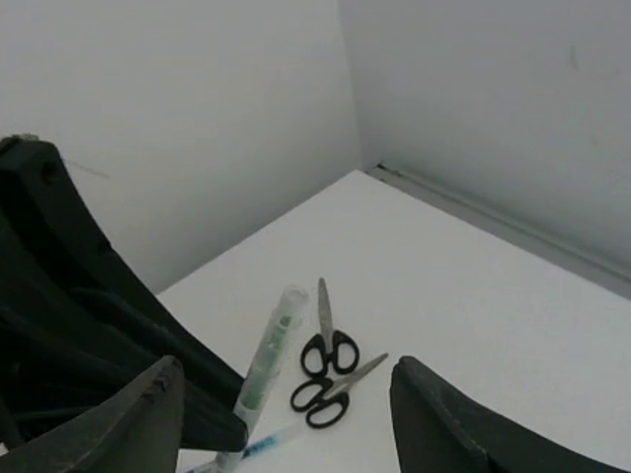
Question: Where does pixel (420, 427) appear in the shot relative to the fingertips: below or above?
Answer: below

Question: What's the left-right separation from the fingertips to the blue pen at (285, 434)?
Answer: 0.6 centimeters to the left

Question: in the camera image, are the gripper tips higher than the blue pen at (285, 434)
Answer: yes

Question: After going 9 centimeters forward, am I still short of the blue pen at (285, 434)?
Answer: yes

